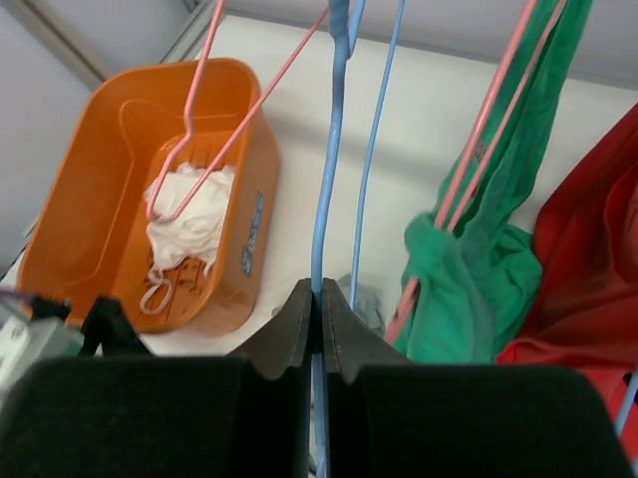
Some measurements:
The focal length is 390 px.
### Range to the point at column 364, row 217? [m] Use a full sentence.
The distance between the lens and the point at column 364, row 217 is 0.588 m.

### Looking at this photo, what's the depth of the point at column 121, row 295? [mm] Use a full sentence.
The distance between the lens and the point at column 121, row 295 is 600 mm.

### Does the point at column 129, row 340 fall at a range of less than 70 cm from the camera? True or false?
True.

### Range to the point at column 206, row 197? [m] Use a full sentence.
The depth of the point at column 206, row 197 is 0.574 m.

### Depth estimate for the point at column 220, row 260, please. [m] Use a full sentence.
Relative to the camera, the point at column 220, row 260 sits at a depth of 0.419 m.

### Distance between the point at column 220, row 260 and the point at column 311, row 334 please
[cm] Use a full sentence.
The distance from the point at column 220, row 260 to the point at column 311, row 334 is 32.7 cm.

